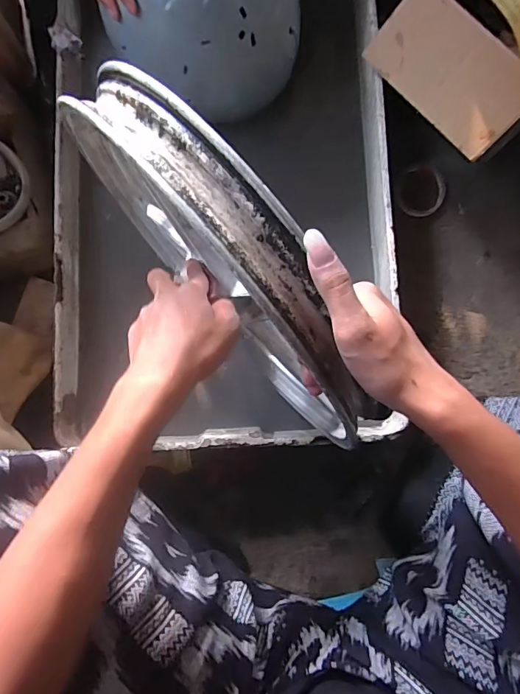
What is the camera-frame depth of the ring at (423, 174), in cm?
72.8
